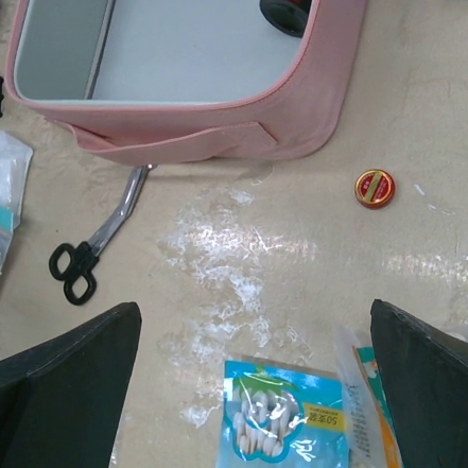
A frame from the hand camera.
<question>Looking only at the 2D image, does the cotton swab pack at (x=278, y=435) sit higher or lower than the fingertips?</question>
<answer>lower</answer>
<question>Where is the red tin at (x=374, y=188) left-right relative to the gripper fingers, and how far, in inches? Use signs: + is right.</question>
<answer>+3.1</answer>
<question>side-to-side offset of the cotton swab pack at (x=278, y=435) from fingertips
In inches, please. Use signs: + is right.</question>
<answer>+0.6</answer>
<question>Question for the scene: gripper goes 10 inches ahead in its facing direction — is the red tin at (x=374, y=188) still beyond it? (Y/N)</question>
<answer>N</answer>
